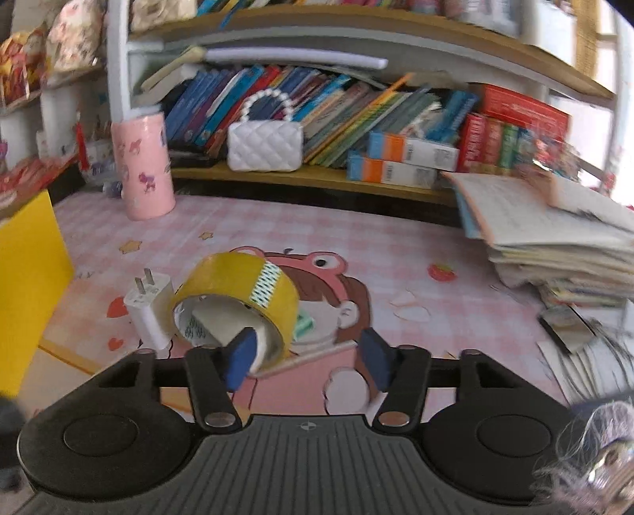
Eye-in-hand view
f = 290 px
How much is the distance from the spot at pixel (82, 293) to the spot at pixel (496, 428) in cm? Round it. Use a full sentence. Going straight from the spot at pixel (82, 293) to the spot at pixel (496, 428) covers 37 cm.
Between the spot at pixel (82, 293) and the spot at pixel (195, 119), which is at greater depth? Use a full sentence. Given the spot at pixel (82, 293) and the spot at pixel (195, 119), the farther one from the lens is the spot at pixel (195, 119).
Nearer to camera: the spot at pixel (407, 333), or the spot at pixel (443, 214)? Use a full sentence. Weighing the spot at pixel (407, 333) against the spot at pixel (443, 214) for camera distance, the nearer is the spot at pixel (407, 333).
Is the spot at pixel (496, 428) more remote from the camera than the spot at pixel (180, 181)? no
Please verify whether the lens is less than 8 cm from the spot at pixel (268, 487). yes
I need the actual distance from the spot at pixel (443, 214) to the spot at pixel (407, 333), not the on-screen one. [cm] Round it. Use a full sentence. In the real scene, the spot at pixel (443, 214) and the spot at pixel (407, 333) are separated by 29 cm, point to point.
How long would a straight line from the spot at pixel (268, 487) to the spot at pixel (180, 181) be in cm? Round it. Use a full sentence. The straight-line distance between the spot at pixel (268, 487) and the spot at pixel (180, 181) is 56 cm.
